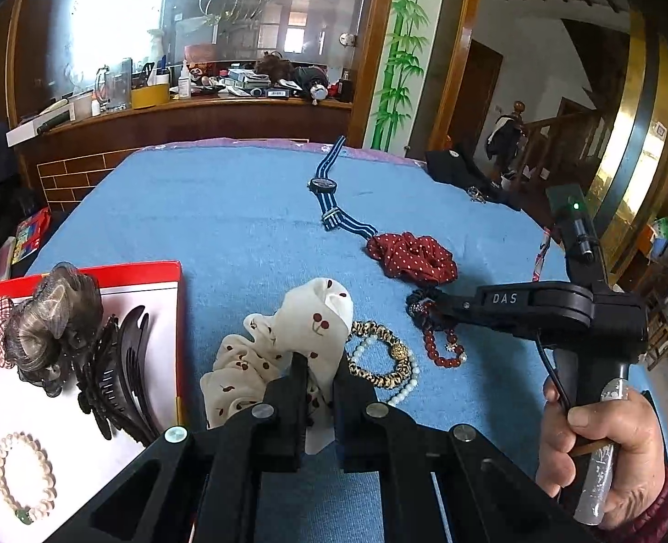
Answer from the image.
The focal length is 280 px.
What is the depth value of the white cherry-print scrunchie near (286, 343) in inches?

3.9

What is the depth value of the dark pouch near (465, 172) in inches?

21.8

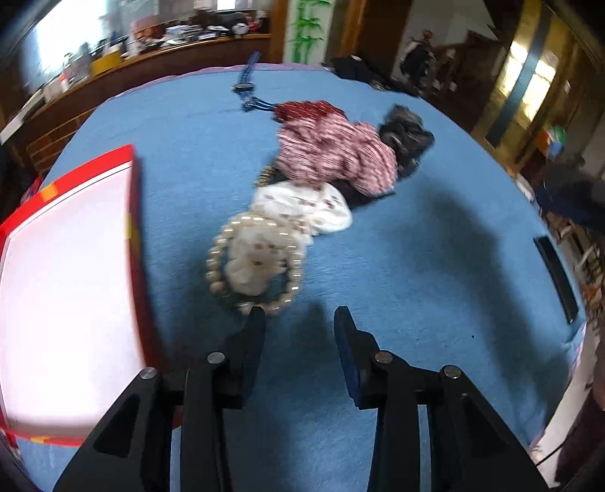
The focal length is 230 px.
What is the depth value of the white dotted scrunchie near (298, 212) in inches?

6.1

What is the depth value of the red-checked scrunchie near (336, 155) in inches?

6.0

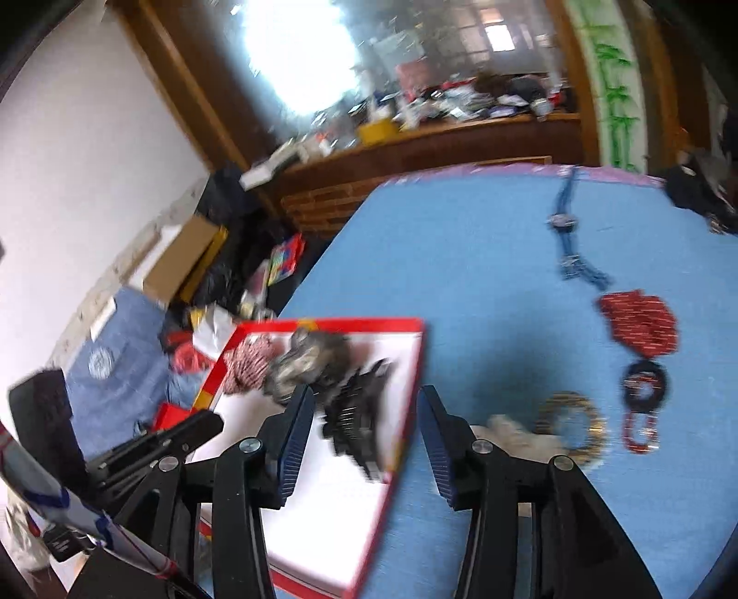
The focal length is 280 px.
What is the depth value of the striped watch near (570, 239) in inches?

11.2

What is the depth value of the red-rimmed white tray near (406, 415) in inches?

8.5

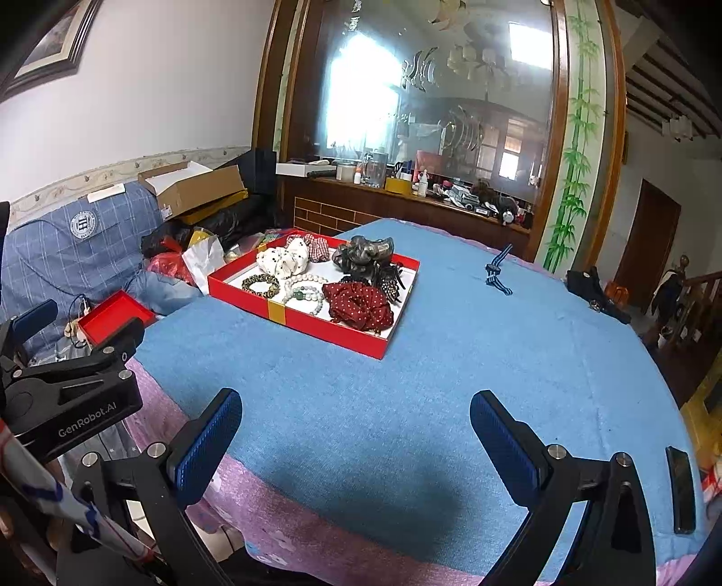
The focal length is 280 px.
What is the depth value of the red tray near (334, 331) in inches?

12.4

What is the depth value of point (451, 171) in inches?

40.7

